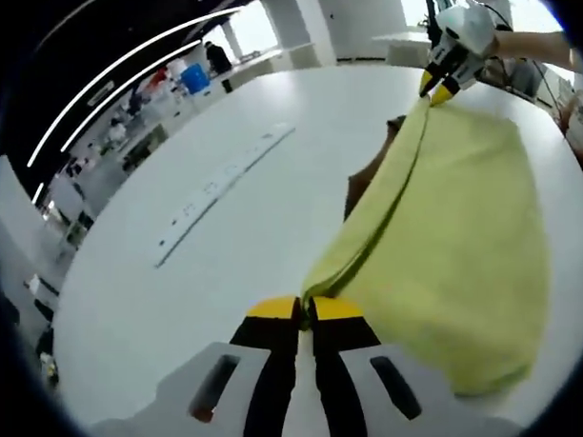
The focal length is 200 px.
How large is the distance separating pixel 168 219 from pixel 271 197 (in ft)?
0.582

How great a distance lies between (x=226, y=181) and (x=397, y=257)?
0.763ft

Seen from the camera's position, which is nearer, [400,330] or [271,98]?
[400,330]

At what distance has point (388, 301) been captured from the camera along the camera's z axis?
4.34 inches

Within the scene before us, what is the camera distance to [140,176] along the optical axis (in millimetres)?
493

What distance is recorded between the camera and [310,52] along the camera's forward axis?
113.54 inches

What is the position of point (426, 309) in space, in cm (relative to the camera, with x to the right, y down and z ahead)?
(8.2, 5.8, 9.5)

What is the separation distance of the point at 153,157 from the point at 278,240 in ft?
2.113

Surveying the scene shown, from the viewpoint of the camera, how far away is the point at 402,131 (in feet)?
0.627

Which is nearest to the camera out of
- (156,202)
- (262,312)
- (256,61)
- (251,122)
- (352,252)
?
(262,312)

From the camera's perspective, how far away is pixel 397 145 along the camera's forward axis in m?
0.181

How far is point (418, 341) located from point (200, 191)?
30.6 centimetres

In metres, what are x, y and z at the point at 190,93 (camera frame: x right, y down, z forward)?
(-1.253, -1.482, 1.877)

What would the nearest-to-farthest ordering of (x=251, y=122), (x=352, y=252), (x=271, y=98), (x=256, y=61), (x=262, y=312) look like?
(x=262, y=312) → (x=352, y=252) → (x=251, y=122) → (x=271, y=98) → (x=256, y=61)

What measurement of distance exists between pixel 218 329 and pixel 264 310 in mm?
82

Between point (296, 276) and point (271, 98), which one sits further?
point (271, 98)

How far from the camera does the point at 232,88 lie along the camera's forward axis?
9.263ft

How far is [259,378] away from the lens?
48 millimetres

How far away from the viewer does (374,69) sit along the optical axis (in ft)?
1.412

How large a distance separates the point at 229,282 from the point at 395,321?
137 millimetres

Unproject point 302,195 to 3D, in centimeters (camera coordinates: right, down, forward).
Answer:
(1.1, -2.3, 20.3)

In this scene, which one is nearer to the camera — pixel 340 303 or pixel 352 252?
pixel 340 303

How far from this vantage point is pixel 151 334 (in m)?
0.154
